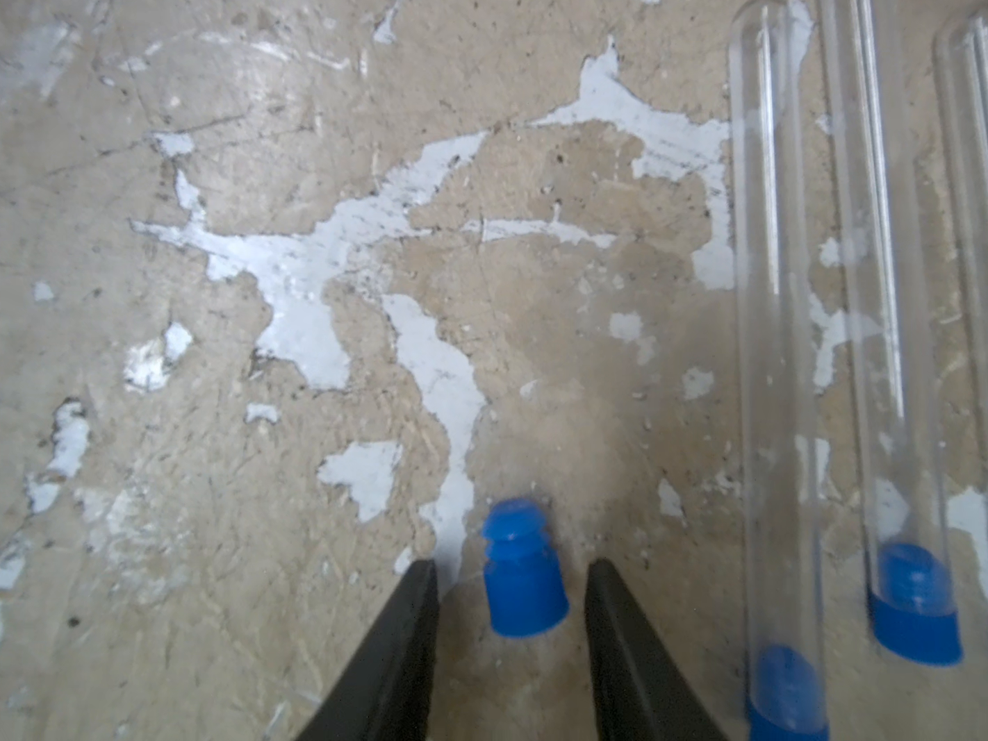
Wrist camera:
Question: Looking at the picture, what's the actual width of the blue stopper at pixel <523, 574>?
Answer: It's about 0.6 inches across.

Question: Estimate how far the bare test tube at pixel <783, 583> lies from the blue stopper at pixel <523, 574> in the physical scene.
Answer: Just about 2.7 inches.

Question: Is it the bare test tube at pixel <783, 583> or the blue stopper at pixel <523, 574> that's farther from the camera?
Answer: It's the bare test tube.

